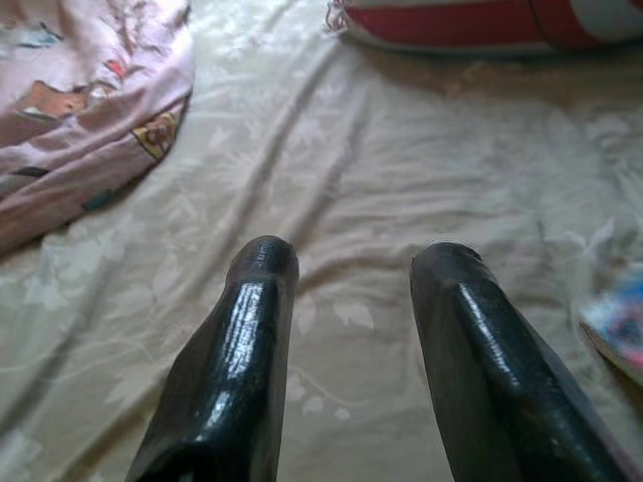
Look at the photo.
Query: Point (384, 28) from point (97, 66), distance, in millimeters?
Result: 428
Query: What's the range from the camera to point (97, 66), in millimeters?
Result: 578
Query: Point (101, 102) is further than point (571, 248) by how much, in millimeters?
Result: 92
Query: Is point (611, 386) farther from the camera than point (149, 140), or is it the other way around?
Result: point (149, 140)
Query: hey which is further back, point (87, 157) or point (384, 28)
Result: point (384, 28)
Query: Kindly provide the distance between point (149, 140) and point (87, 157). (in millimeters)
Result: 71
